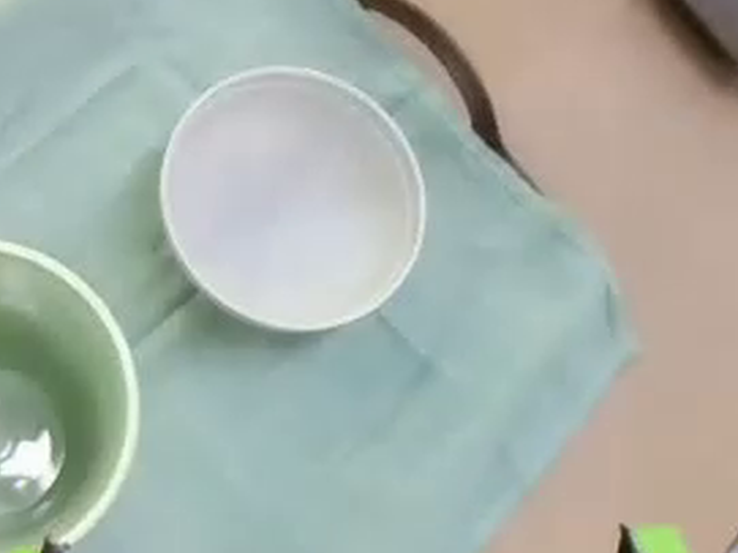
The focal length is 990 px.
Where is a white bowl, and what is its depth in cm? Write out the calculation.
Location: (292, 186)
Edges: (162, 200), (423, 200)
Span in the image = 423 - 162 = 261 px
Real span ~ 11.2 cm
Depth = focal length * real span / span in the image = 990 * 11.2 / 261 = 42.5 cm
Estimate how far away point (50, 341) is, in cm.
31.1
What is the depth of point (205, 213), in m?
0.43
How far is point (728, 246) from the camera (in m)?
0.56
